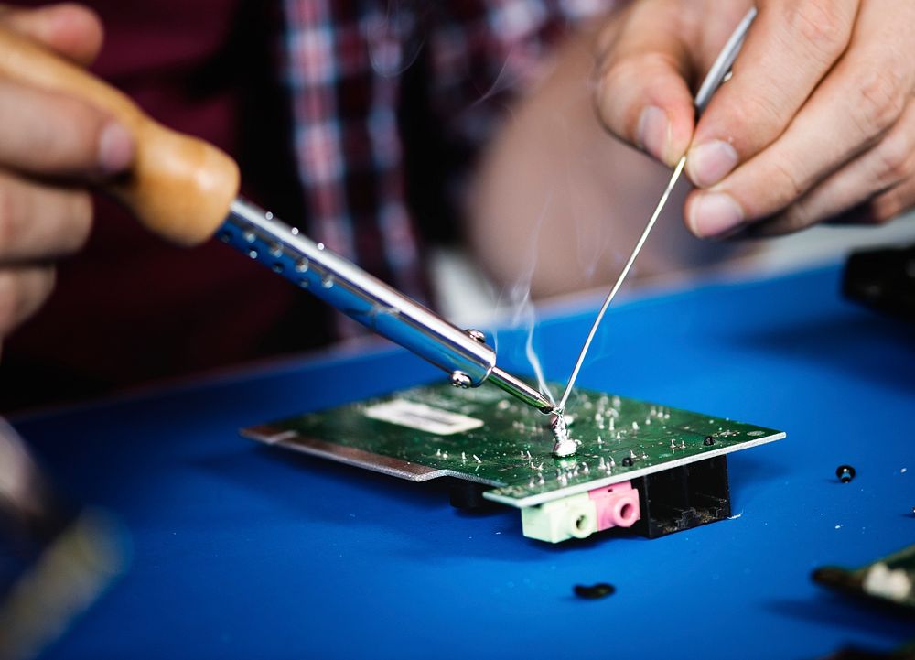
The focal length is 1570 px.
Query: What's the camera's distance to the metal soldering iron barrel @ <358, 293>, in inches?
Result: ~13.5 inches
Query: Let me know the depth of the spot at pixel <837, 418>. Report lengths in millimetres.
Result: ~397 millimetres
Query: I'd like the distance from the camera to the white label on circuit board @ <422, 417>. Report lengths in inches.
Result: ~15.7 inches
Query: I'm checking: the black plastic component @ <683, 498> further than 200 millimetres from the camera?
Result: yep
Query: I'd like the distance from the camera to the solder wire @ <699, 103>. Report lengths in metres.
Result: ~0.407 metres
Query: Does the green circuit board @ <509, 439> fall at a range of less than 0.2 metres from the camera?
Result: nope
